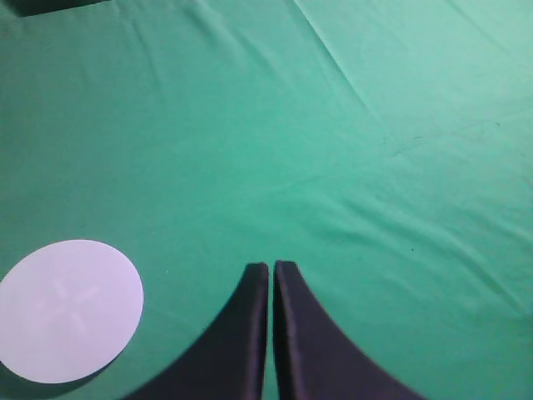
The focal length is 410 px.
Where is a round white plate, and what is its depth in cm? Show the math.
Pixel: (67, 311)
Opposite edges: (72, 240), (72, 381)
Apparent size = 381 - 240 = 141 px
Actual size: about 11.8 cm
Depth = focal length * actual size / apparent size = 410 * 11.8 / 141 = 34.3 cm
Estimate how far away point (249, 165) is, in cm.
44.3
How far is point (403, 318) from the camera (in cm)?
36.4
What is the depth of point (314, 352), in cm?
7.4
